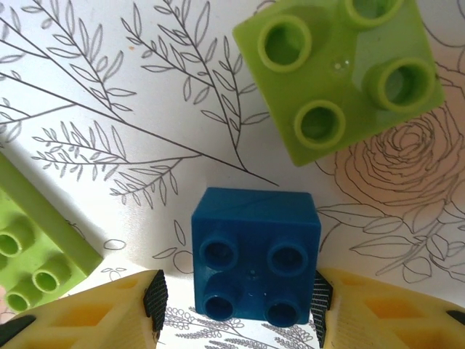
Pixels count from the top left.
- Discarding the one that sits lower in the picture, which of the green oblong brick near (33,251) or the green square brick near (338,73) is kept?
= the green square brick
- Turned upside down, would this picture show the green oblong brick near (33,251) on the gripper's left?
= no
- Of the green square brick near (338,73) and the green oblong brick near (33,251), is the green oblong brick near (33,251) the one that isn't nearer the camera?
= yes
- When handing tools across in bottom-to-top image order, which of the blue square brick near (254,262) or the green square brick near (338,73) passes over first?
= the blue square brick
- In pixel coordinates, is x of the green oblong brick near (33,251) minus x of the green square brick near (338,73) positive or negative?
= negative
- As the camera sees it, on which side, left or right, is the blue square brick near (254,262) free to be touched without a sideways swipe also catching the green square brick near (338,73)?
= left
